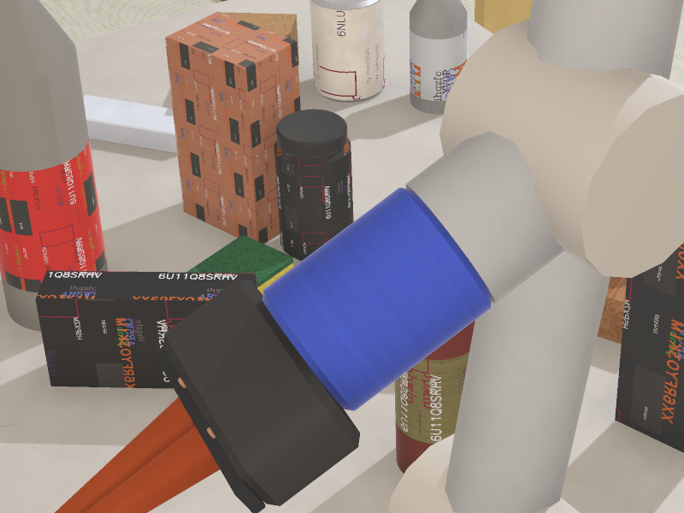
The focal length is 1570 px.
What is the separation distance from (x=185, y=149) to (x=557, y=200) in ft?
2.62

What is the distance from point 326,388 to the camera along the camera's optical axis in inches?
25.32

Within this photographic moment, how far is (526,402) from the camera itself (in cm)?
79.7

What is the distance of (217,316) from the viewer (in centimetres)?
68.0

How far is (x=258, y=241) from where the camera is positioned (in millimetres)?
1386

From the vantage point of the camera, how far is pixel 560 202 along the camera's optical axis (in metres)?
0.63

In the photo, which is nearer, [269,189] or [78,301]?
[78,301]

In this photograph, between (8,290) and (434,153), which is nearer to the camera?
(8,290)

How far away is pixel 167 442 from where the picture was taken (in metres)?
0.67

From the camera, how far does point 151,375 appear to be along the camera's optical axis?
1.23m

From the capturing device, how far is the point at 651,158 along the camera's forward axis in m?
0.63

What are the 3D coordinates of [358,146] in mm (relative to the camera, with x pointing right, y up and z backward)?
(16, 107, -1529)

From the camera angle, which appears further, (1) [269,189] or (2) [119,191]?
(2) [119,191]

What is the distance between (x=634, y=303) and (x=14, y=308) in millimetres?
513

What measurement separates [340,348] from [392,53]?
1.08 m

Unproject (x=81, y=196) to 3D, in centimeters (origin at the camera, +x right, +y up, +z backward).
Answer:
(-20.7, 4.8, -124.7)

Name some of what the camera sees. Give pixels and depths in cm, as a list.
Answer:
- box (231, 120): 133.1 cm

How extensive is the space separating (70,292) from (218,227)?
0.25 metres
